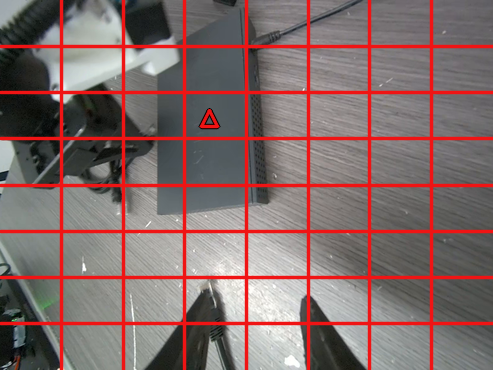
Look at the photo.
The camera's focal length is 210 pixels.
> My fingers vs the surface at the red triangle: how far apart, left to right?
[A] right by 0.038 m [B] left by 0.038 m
B
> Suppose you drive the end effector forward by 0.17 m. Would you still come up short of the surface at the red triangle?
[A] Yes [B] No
B
